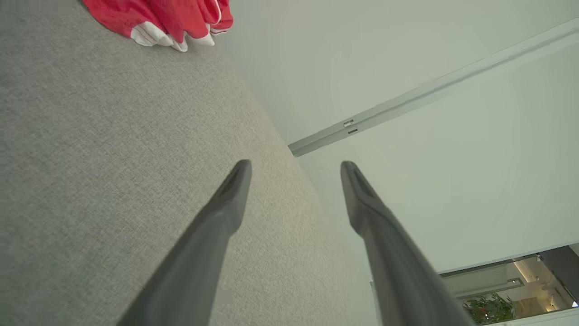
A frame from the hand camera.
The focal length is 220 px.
- depth to the surface at x=438, y=242 (cm): 108.1
- camera depth of the surface at x=528, y=240 (cm): 102.4
- depth reading for the surface at x=366, y=235 (cm): 7.8
- the surface at x=297, y=26 distance from lens (cm): 63.5
- the surface at x=425, y=91 camera range (cm): 70.2
